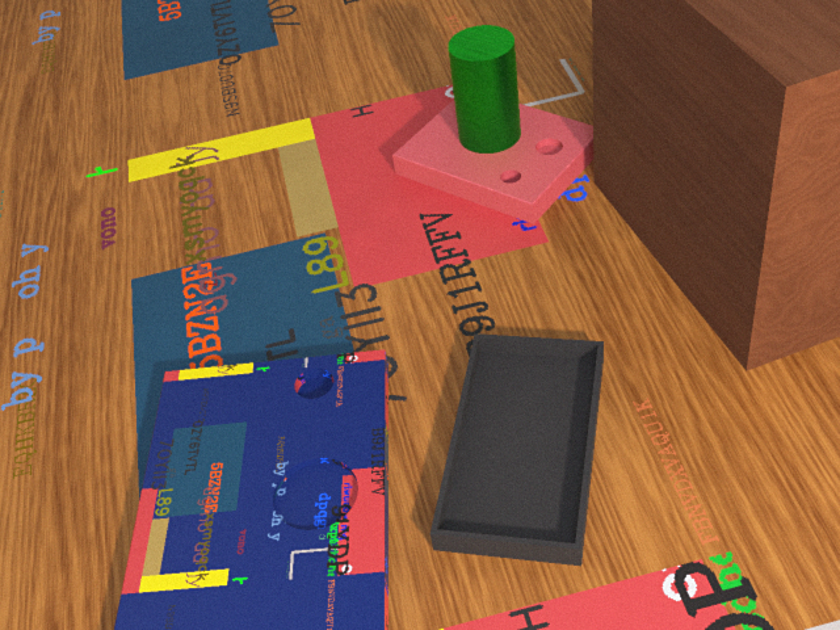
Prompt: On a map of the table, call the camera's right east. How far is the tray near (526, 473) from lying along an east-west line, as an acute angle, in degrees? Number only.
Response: 79

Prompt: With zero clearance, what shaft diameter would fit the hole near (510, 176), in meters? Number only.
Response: 0.010

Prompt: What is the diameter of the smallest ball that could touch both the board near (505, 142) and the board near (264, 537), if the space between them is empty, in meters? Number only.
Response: 0.103

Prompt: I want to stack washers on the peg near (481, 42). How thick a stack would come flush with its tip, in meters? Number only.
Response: 0.051

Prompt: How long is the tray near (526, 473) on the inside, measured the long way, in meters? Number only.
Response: 0.091

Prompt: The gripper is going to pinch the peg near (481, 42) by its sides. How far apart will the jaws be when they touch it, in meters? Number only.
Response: 0.031

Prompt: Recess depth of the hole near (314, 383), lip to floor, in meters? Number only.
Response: 0.005

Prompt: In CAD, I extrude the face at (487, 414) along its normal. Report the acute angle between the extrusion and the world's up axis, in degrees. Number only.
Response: 0

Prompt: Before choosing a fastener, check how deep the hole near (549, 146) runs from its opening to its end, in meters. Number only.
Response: 0.004

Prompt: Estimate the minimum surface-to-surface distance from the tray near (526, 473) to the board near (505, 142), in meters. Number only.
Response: 0.080

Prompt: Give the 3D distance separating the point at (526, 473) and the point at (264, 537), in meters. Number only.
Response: 0.097

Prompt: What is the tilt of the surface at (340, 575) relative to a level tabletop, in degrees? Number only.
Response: 0

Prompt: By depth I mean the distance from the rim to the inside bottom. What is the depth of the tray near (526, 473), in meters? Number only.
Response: 0.008

